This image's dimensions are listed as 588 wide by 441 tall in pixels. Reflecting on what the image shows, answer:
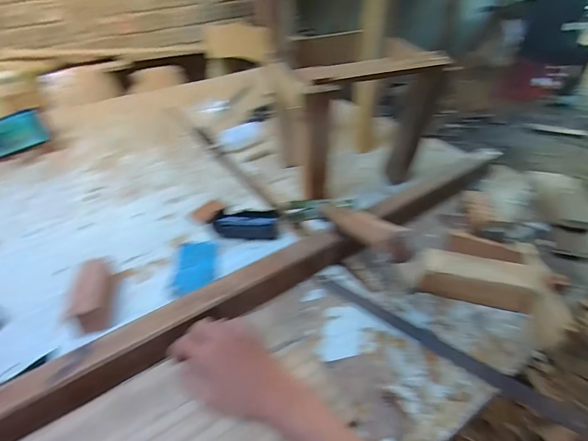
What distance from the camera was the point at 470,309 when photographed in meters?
0.42

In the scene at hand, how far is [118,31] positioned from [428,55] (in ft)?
6.42

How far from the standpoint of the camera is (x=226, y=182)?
26.65 inches

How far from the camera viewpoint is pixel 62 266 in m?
0.50

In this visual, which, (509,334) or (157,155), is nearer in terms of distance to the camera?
(509,334)

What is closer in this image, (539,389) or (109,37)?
(539,389)

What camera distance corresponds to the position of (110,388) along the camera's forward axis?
0.35 meters

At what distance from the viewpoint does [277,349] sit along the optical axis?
366mm

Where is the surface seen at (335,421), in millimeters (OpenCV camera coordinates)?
(39, 187, 312)

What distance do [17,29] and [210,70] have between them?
3.053 ft

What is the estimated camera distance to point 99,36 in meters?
1.83

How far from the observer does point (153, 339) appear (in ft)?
1.17

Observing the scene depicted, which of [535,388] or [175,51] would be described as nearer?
[535,388]

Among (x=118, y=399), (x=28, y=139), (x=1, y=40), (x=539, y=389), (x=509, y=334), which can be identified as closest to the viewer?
(x=118, y=399)

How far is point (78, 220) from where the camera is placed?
0.59 meters

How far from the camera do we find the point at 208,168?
711 mm

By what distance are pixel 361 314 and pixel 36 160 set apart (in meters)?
0.78

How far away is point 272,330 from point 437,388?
0.18m

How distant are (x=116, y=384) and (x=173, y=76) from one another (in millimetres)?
1845

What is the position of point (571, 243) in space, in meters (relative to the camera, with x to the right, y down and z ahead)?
(0.414, 0.034, 0.502)

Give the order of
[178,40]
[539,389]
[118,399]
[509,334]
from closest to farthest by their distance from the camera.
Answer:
[118,399] → [509,334] → [539,389] → [178,40]

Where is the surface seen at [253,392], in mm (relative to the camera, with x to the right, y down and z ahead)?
(-39, 168, 328)

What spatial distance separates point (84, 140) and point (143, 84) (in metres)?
1.13
